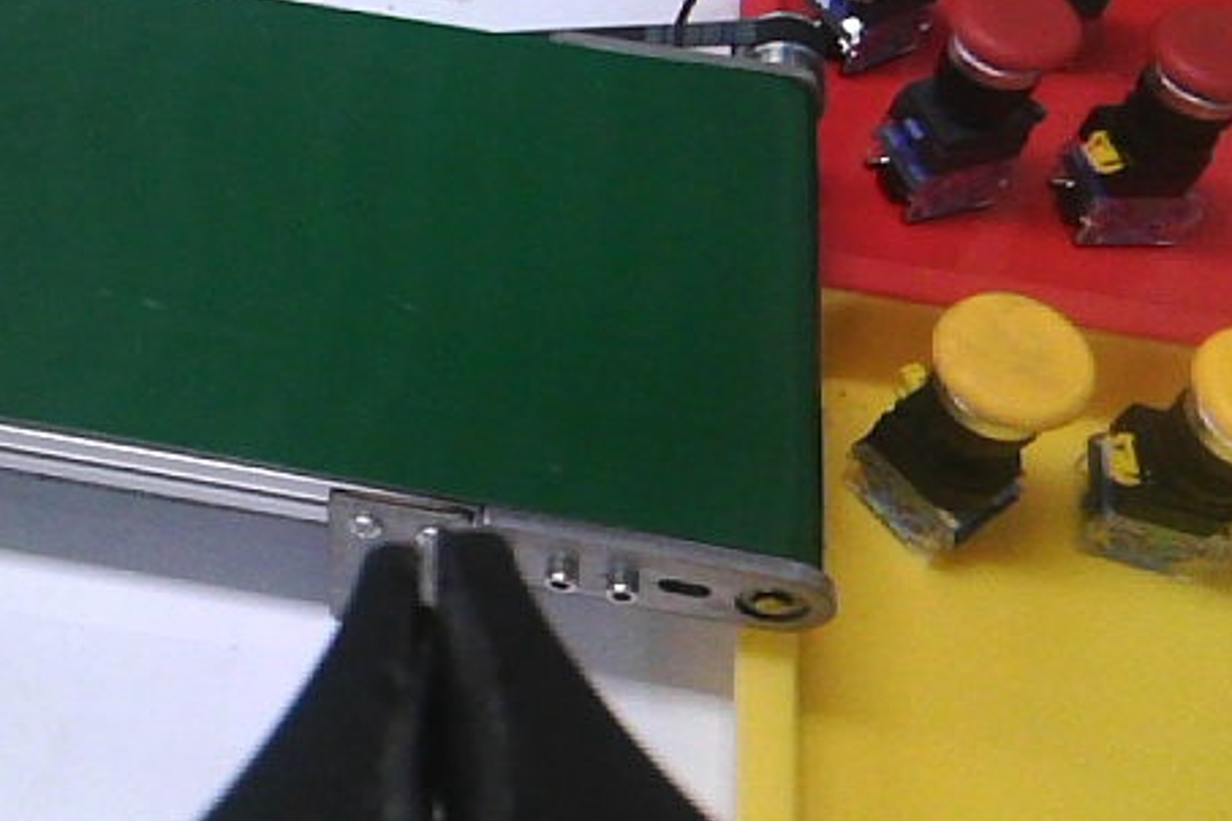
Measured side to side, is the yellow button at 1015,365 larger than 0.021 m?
yep
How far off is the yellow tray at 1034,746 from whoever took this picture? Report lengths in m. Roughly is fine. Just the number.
0.34
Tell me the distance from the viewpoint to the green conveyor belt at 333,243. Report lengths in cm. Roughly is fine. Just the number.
34
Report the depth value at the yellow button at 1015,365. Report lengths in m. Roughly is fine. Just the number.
0.32
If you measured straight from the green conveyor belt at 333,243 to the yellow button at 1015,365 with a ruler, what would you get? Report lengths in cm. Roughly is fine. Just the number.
17
